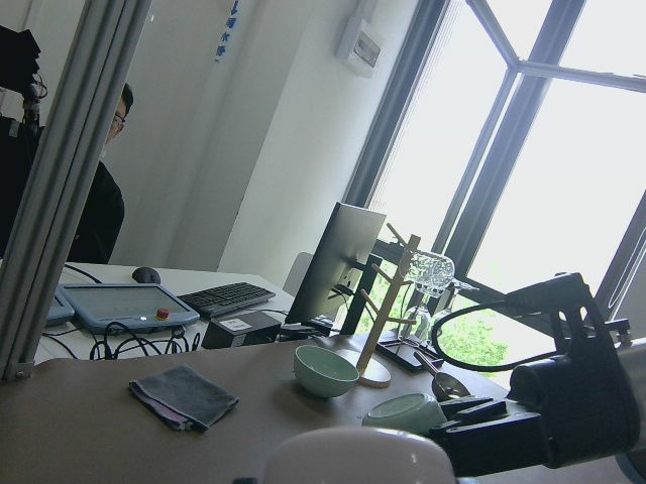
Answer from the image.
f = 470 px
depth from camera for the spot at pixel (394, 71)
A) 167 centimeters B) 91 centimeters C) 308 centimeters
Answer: C)
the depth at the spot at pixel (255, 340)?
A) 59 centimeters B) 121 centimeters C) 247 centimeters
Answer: B)
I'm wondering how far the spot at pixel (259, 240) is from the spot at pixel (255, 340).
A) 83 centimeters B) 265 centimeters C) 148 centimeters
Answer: C)
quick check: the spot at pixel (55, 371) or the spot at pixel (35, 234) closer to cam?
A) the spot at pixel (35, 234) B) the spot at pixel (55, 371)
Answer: A)
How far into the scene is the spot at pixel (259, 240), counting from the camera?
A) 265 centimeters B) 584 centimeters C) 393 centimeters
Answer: A)
